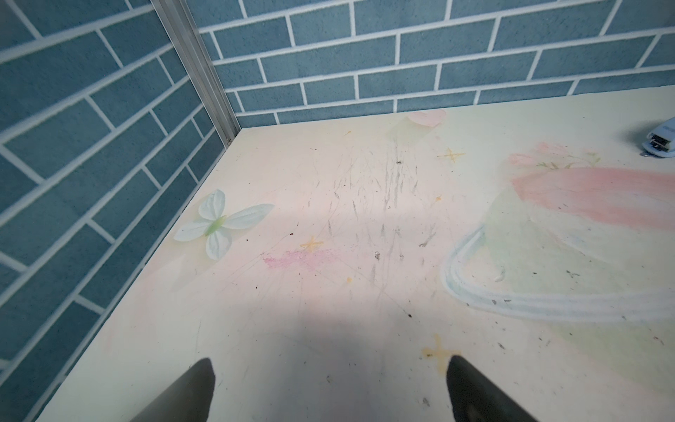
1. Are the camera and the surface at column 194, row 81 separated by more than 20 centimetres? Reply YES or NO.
YES
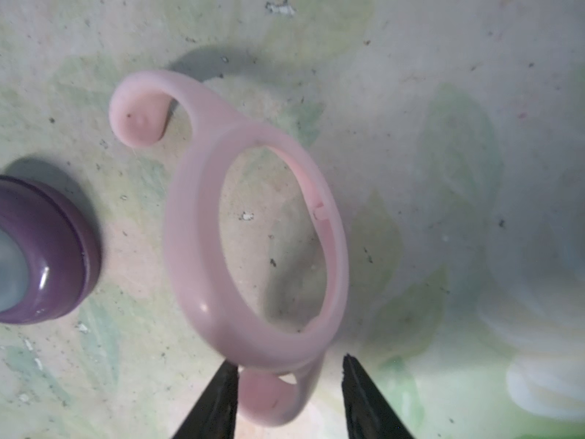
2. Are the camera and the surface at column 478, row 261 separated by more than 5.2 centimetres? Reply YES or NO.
YES
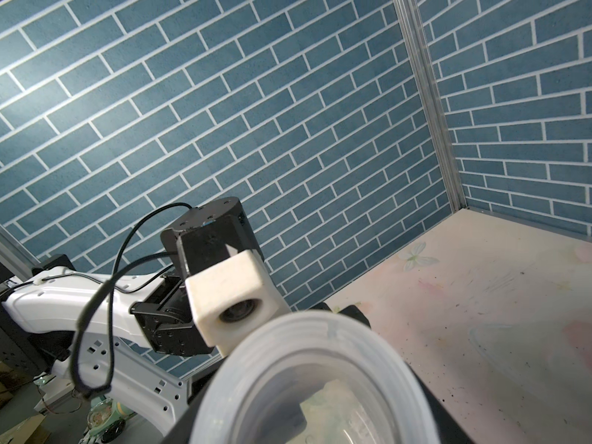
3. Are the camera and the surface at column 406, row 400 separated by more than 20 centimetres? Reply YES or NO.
NO
